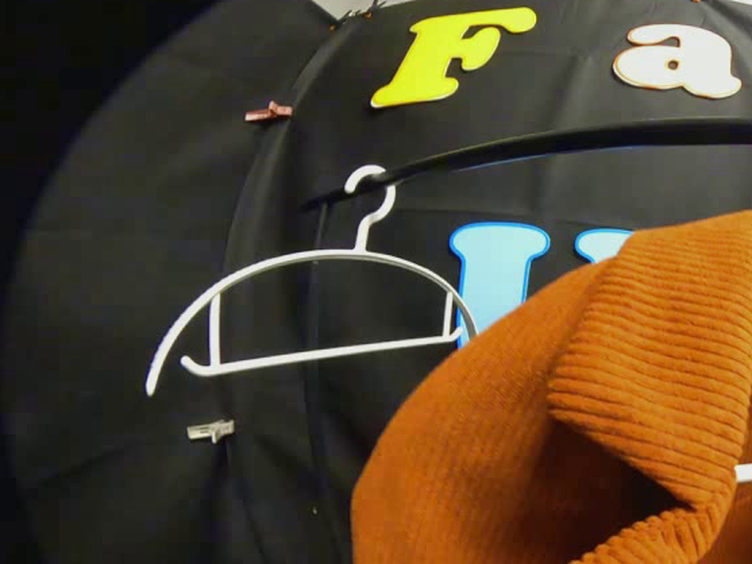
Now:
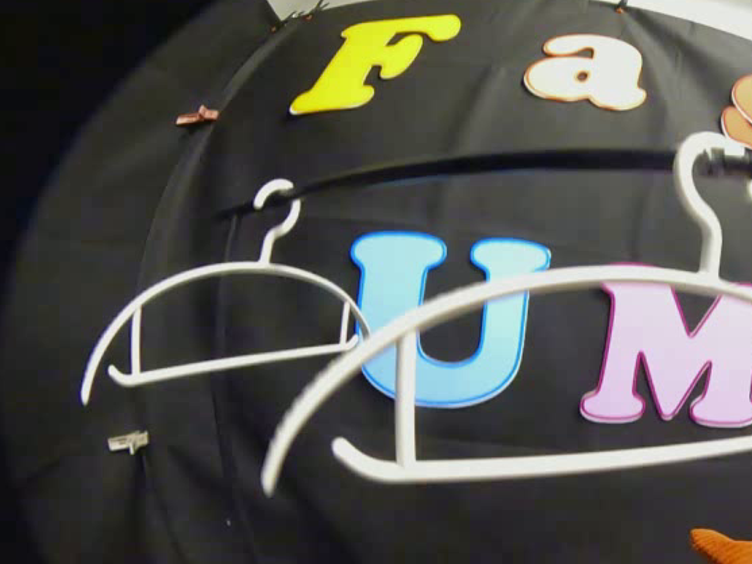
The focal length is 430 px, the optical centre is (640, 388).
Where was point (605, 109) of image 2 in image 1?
[701, 98]
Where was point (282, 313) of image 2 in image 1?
[380, 303]
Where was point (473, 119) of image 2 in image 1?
[567, 107]
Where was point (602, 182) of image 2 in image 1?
[709, 171]
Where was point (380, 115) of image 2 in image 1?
[466, 105]
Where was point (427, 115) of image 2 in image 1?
[517, 104]
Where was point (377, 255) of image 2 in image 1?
[477, 246]
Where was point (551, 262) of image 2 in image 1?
hidden
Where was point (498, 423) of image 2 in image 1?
hidden
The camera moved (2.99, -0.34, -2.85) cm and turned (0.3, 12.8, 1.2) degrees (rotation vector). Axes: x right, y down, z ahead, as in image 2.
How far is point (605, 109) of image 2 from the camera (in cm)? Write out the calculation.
Same point in image 1: (701, 98)
Lens distortion: too large to triangulate
Depth by eye ≈ 65.2 cm
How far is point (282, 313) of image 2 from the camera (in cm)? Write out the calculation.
Same point in image 1: (380, 303)
Lens distortion: too large to triangulate
Depth by eye ≈ 54.2 cm
